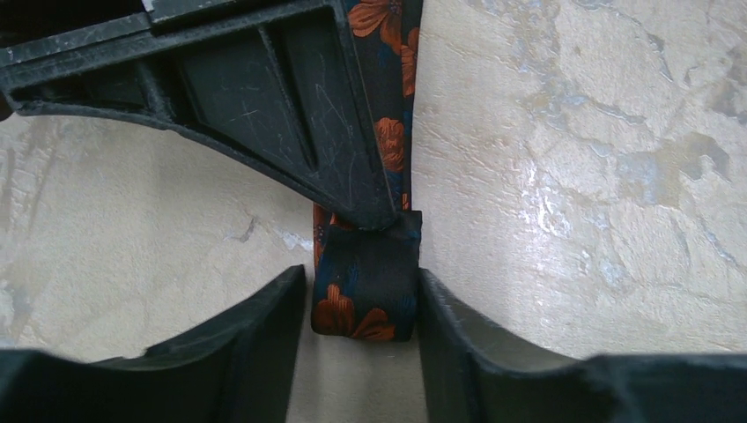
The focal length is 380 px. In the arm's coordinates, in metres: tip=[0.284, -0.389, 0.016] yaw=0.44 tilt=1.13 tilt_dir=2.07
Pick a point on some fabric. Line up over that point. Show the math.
Fabric: at (364, 300)
Going straight down, the gripper lands at: (359, 275)
Offset right in the image ≈ 0.005 m
Offset up in the image ≈ -0.010 m
Image right, in the arm's axes = (cos(yaw), sin(yaw)) = (cos(0.44), sin(0.44)) = (0.905, 0.426)
Image up, in the arm's axes = (-sin(yaw), cos(yaw)) = (-0.426, 0.905)
Move = offset right · image right + offset up · image up = 0.005 · (0.905, 0.426) + (-0.010) · (-0.426, 0.905) = (0.009, -0.007) m
Target = tip + move = (0.284, -0.389) + (0.009, -0.007) = (0.293, -0.396) m
Length of the move = √(0.009² + (-0.007)²) = 0.011 m
Lined up before the move (within 0.02 m)? 0.011 < 0.02, so yes
